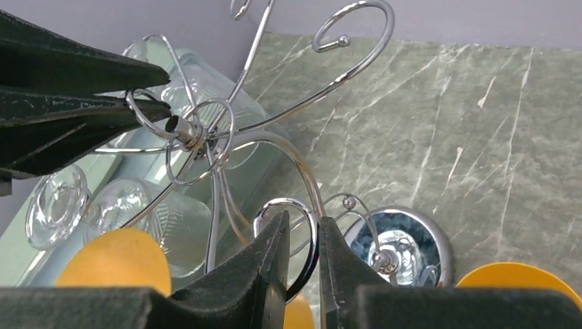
Measured in 3D, the distance from pixel column 442, row 267 to pixel column 374, row 260 is 8.6 centimeters.
From where the picture was taken, pixel column 374, row 260 is about 46.8 centimeters away.
Seen from the camera, pixel column 292, row 176 lies at a depth of 61.8 centimeters.
The range from the camera to pixel column 388, row 158 is 53.1 centimeters.
